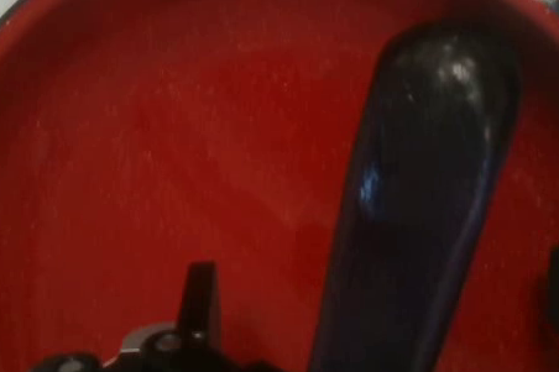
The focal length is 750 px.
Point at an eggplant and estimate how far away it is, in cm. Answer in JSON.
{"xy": [428, 188], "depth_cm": 19.2}
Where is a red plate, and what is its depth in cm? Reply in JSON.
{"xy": [92, 164], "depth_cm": 25.6}
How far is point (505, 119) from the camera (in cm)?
18.9
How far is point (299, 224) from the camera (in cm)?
23.8
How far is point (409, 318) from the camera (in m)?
0.20
